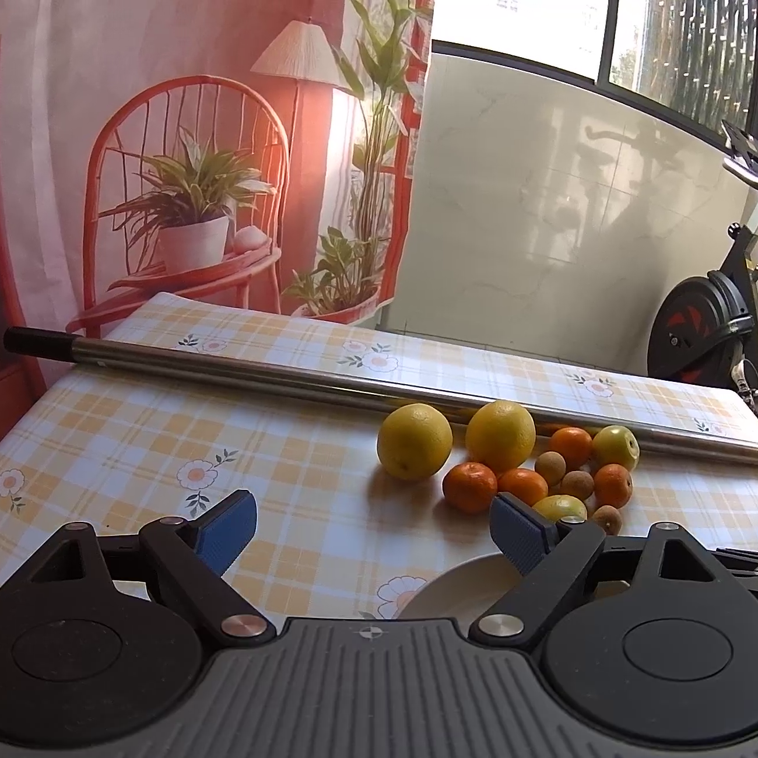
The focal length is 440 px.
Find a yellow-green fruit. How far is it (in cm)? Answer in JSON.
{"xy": [414, 441], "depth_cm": 30.1}
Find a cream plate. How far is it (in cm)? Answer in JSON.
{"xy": [469, 588], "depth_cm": 23.7}
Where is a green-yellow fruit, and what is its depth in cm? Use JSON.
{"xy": [614, 443], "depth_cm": 33.2}
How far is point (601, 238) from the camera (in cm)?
127.9
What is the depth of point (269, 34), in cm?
54.0
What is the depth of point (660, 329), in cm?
124.4
